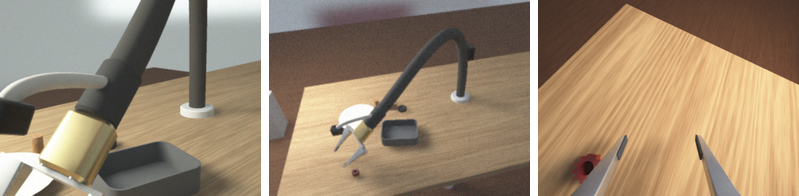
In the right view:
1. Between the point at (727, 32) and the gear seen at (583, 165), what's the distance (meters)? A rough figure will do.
1.88 meters
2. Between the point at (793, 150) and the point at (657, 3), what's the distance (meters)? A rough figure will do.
1.85 meters
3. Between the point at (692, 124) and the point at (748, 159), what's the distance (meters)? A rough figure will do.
0.09 meters
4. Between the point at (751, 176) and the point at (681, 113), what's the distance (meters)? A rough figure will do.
0.13 meters
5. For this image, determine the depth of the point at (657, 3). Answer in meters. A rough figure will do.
1.56 meters
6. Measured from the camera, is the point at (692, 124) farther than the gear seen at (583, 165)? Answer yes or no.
yes
